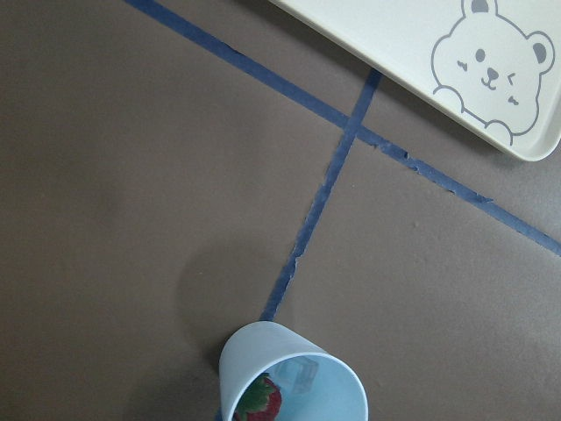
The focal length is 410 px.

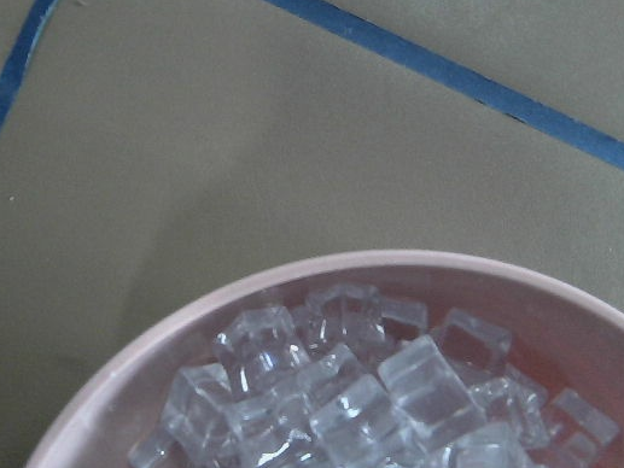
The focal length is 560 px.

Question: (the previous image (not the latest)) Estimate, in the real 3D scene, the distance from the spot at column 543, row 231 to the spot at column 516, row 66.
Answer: Close to 14.0 centimetres.

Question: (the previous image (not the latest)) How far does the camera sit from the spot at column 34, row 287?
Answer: Its depth is about 23.9 centimetres.

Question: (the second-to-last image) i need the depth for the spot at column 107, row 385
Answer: Close to 25.4 centimetres.

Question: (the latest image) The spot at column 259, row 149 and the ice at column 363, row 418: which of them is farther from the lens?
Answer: That would be the spot at column 259, row 149.

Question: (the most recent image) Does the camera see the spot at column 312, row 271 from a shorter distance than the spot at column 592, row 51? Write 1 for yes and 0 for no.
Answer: 1

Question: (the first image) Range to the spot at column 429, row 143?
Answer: It's 31.0 centimetres away.

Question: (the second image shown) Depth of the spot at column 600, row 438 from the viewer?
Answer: 18.2 centimetres, roughly.

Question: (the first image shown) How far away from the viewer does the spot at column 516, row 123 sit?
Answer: I'd estimate 33.2 centimetres.

